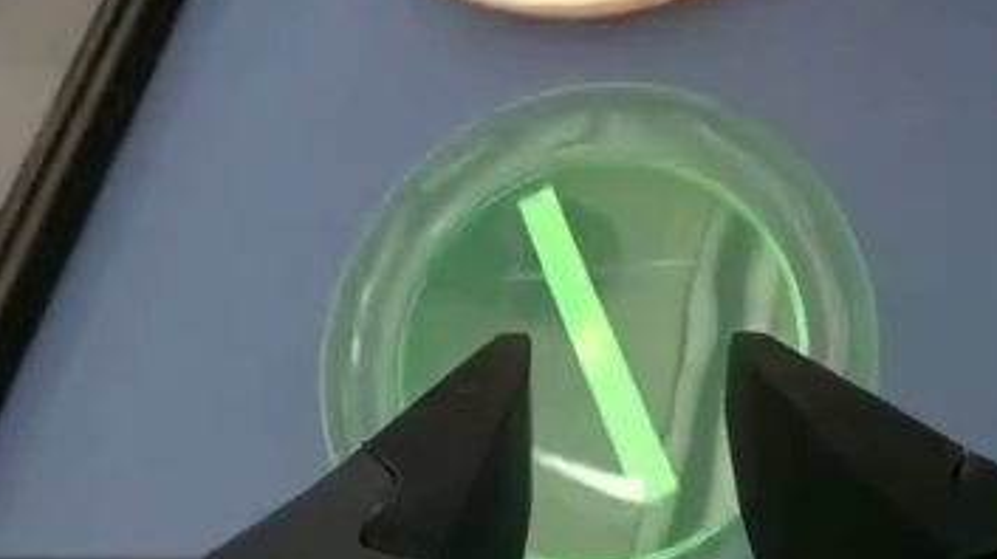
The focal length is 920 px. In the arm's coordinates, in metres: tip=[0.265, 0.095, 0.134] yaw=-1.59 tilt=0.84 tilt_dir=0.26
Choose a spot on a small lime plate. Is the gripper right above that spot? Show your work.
Small lime plate: pixel (456, 320)
Going straight down, the gripper lands at: (755, 539)
Gap right in the picture ≈ -0.083 m
Gap up in the picture ≈ 0.067 m
Picture right, in the arm's axes = (cos(yaw), sin(yaw)) = (cos(-1.59), sin(-1.59)) = (-0.019, -1.000)
Picture up, in the arm's axes = (-sin(yaw), cos(yaw)) = (1.000, -0.019)
Move = gap right × picture right + gap up × picture up = -0.083 × (-0.019, -1.000) + 0.067 × (1.000, -0.019) = (0.069, 0.082) m
New position = tip + move = (0.265, 0.095) + (0.069, 0.082) = (0.334, 0.177) m
Distance to move = √(0.069² + 0.082²) = 0.107 m
Lined up (within 0.02 m)? 0.107 ≥ 0.02, so no
